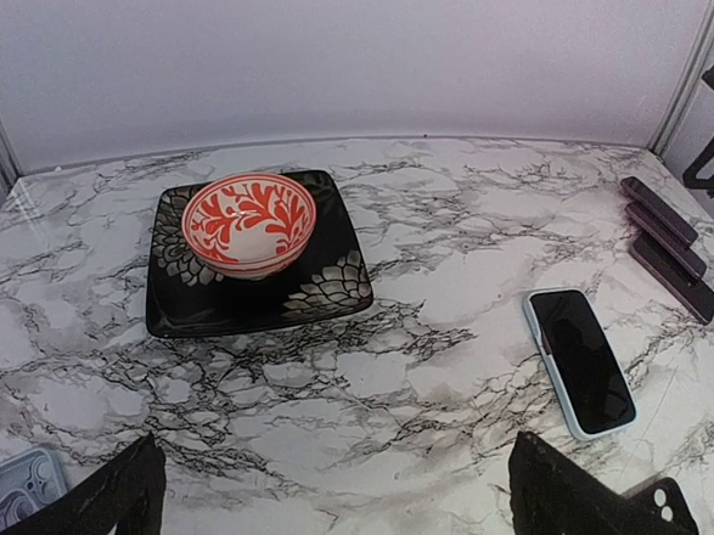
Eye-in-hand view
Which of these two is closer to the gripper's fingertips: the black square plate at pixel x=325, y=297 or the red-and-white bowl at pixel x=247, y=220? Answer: The black square plate
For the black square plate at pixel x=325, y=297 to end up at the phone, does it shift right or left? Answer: Right
